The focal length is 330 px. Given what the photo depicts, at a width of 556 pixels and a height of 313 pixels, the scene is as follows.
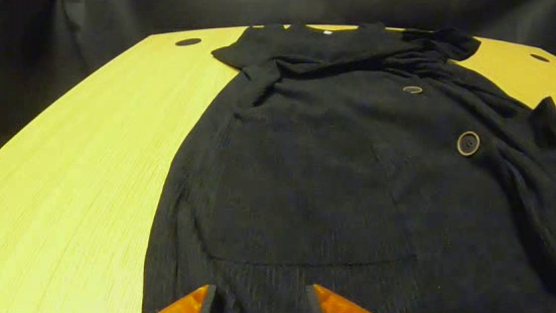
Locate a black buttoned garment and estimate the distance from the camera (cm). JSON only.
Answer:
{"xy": [346, 196], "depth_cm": 19.4}

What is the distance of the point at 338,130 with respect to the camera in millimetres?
254

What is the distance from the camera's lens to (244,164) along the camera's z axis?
223 millimetres

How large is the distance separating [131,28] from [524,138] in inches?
37.25

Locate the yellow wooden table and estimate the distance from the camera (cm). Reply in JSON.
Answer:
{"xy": [65, 196], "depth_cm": 20.2}

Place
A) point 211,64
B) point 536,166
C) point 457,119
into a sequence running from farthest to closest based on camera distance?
1. point 211,64
2. point 457,119
3. point 536,166

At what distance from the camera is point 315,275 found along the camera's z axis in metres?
0.149

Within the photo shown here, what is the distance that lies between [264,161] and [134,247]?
0.110 m

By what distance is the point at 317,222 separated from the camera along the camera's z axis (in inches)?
7.02

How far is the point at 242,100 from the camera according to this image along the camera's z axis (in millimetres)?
300

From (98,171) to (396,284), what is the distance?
22.9 centimetres

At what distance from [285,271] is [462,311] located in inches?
3.71

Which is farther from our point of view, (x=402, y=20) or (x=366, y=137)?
(x=402, y=20)

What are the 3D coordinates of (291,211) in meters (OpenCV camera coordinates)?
(0.008, 0.037, 0.187)

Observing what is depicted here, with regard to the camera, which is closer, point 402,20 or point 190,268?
point 190,268

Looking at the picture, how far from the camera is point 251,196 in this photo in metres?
0.198

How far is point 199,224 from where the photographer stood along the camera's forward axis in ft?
0.585

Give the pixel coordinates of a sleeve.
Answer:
[548,196]

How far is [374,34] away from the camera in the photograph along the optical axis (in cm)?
40.6

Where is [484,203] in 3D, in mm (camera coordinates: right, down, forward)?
(137, 35, 177)
